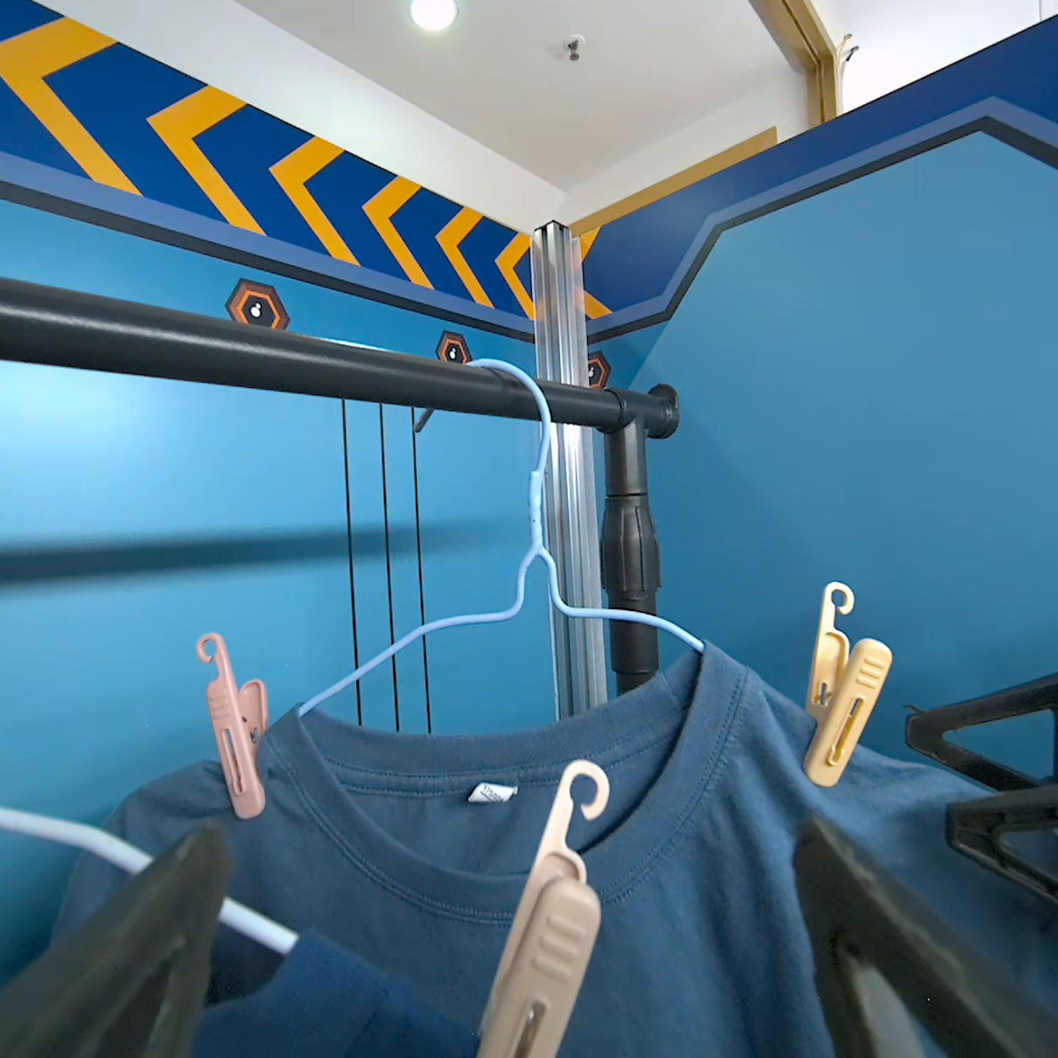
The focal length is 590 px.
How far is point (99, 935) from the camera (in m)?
0.067
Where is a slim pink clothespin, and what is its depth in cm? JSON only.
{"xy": [235, 703], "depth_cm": 25.7}
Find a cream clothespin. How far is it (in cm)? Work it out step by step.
Position in the image: (559, 916)
Edges: (519, 904), (597, 930)
Size in the image = √((597 − 519)² + (930 − 904)²) = 82 px
Actual size ≈ 1.8 cm
Distance = focal length × actual size / size in the image = 590 × 1.8 / 82 = 13.0 cm
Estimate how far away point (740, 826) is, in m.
0.236
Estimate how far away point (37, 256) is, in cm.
34.4
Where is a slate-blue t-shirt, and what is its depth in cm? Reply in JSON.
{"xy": [370, 857], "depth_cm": 24.5}
